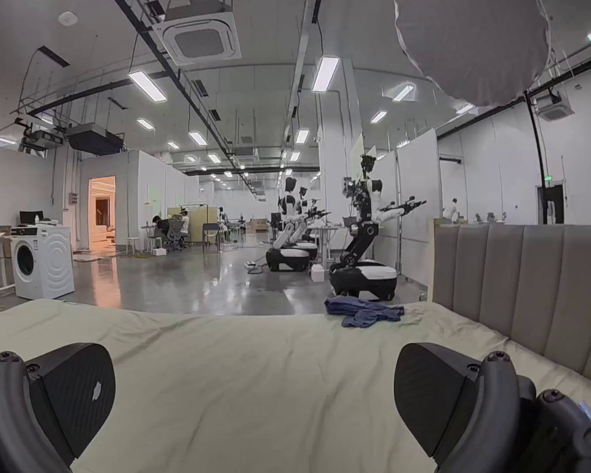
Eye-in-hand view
Does the camera see the surface at (245, 64) at a greater distance than the surface at (371, 111)?
nope
Which one is closer up, the surface at (149, 126) or the surface at (407, 61)?
the surface at (407, 61)
Range to the surface at (266, 79) (feet)?
around 21.6 ft
The surface at (248, 156) — depth (feet)?
around 26.8 ft
Is the surface at (239, 60) in excess of 8 ft from the lens?
yep
how far is it the surface at (266, 79) to the surface at (248, 156)
Report lengths in feet.
around 8.8 ft
